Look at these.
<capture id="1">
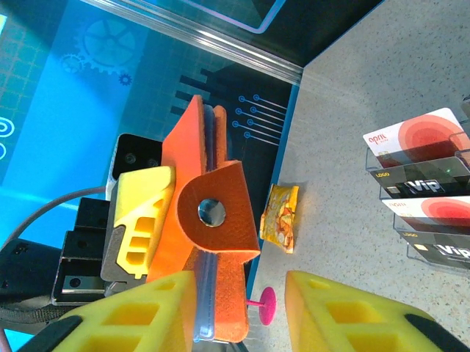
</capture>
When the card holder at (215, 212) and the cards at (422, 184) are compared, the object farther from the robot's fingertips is the cards.
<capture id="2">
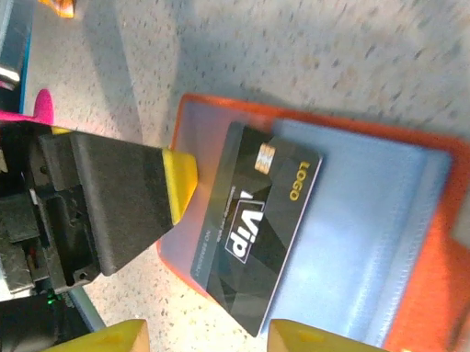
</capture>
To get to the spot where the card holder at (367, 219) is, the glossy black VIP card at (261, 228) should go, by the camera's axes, 33 millimeters right, 5 millimeters up and 28 millimeters back.
